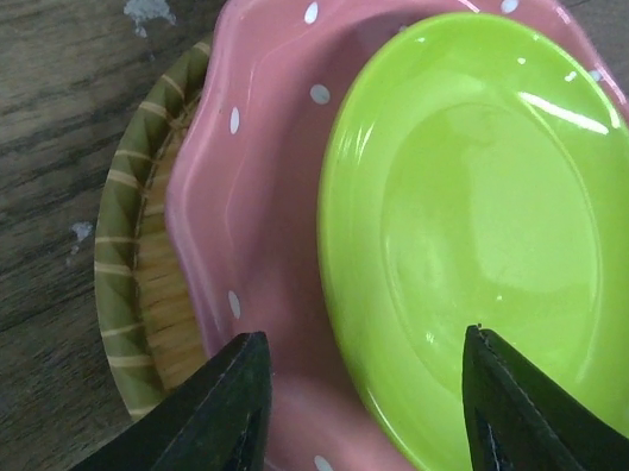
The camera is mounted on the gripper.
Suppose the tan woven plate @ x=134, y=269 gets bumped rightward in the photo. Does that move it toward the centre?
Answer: Yes
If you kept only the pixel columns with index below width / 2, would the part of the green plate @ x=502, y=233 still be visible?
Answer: No
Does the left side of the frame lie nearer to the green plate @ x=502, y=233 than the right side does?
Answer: No
